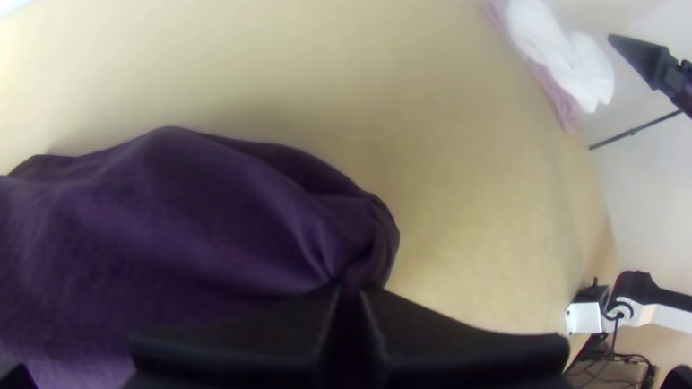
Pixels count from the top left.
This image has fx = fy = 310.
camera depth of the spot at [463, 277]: 31.2 centimeters.
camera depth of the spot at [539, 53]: 46.5 centimeters.
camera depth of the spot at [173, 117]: 23.9 centimeters.
